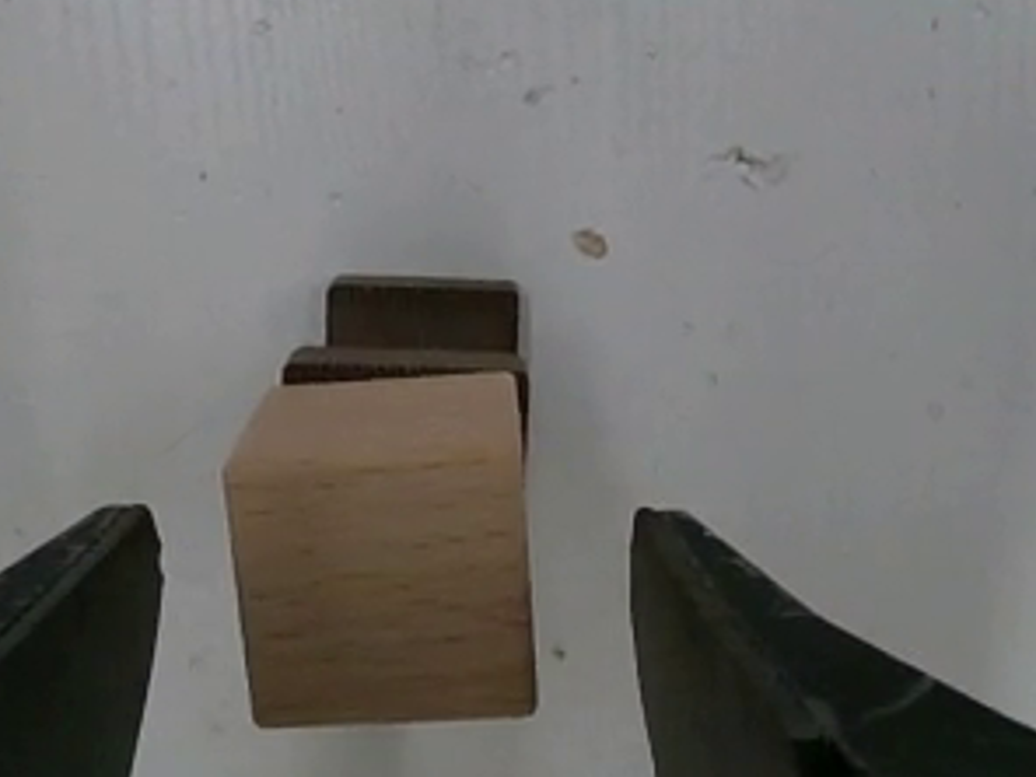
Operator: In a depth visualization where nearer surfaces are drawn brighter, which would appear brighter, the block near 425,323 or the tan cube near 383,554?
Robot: the tan cube
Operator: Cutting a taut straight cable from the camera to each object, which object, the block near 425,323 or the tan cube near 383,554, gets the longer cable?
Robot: the block
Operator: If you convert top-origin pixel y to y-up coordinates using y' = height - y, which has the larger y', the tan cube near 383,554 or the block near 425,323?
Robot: the block
